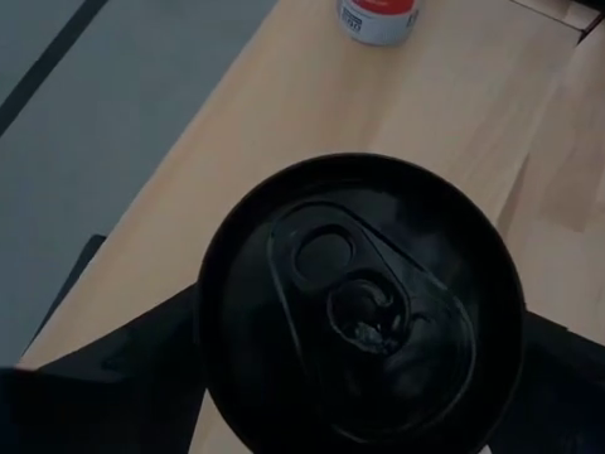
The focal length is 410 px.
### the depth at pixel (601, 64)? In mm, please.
Roughly 450mm.

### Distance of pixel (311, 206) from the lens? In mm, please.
Somewhere near 82mm.

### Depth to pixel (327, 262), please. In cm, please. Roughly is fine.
8cm, roughly.

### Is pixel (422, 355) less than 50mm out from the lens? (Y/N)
N

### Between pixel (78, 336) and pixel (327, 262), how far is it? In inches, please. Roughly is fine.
roughly 8in

